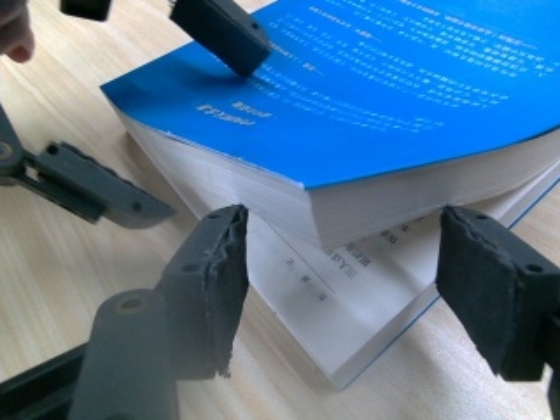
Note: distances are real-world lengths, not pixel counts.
distance from pixel (231,53) to pixel (531,184) is roughly 12.7 cm
Pixel (37,331) has a depth from the camera of 15.0 cm.
Of pixel (531,184) and pixel (231,53), the one sitting further away is pixel (231,53).
The z-distance from the camera to pixel (63,349) is 14.4 cm.
The camera is separated from pixel (0,112) by 11.8 cm.
